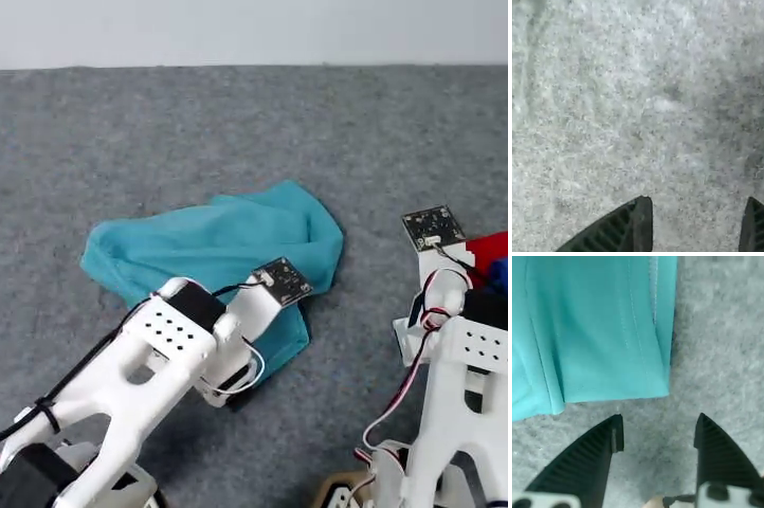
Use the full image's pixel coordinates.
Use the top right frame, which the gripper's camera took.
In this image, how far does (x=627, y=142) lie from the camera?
0.554 feet

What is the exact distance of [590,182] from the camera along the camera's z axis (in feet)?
0.567

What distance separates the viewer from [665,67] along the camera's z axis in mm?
162

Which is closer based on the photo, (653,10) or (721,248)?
(653,10)

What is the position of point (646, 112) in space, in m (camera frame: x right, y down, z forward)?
(0.004, -0.006, 0.166)

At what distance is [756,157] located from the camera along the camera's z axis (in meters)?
0.169

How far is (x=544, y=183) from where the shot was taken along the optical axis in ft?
0.569

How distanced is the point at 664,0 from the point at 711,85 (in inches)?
1.57

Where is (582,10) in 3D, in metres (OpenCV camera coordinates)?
(-0.022, -0.046, 0.158)

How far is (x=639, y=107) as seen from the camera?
6.51 inches

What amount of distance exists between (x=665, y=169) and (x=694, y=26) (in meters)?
0.064

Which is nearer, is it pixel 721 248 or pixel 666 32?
pixel 666 32

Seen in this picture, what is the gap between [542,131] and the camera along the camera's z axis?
6.64 inches

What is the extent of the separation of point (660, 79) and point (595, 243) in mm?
81

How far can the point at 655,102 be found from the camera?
0.541ft

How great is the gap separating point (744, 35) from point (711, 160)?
0.057m

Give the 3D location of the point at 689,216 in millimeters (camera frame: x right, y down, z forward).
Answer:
(24, 43, 176)

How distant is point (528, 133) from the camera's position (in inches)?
6.65

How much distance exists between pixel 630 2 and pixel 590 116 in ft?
0.165
